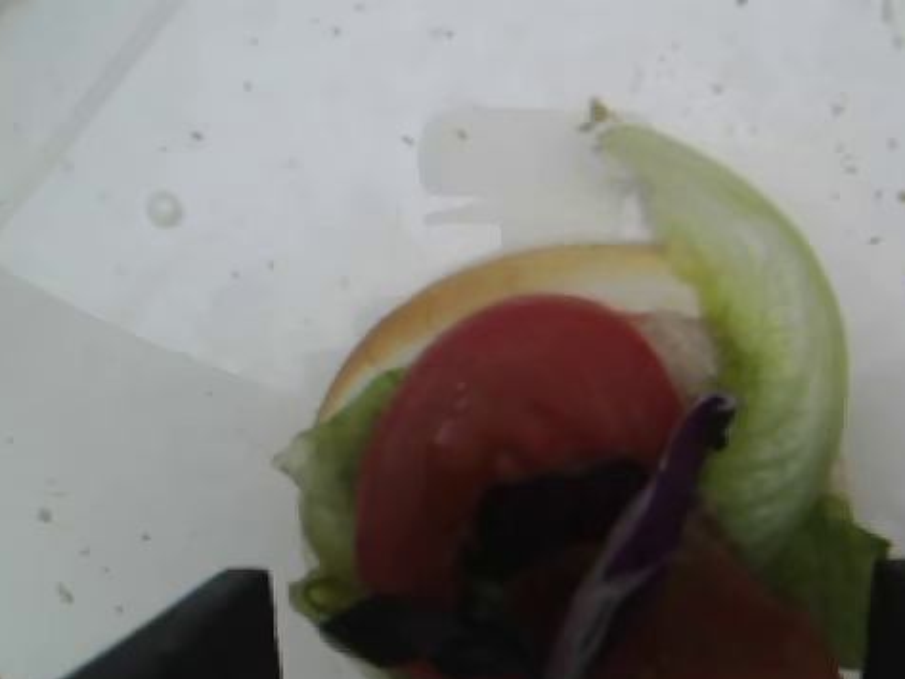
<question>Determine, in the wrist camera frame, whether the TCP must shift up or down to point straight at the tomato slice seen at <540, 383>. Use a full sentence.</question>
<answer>In the wrist camera image, pointing straight at the tomato slice seen at <540, 383> requires the gripper to move up.</answer>
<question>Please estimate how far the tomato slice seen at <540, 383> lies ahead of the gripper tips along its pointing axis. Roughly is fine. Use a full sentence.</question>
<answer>Counting only the direction the gripper points, the tomato slice seen at <540, 383> is ahead of the jaw tips by 3 centimeters.</answer>
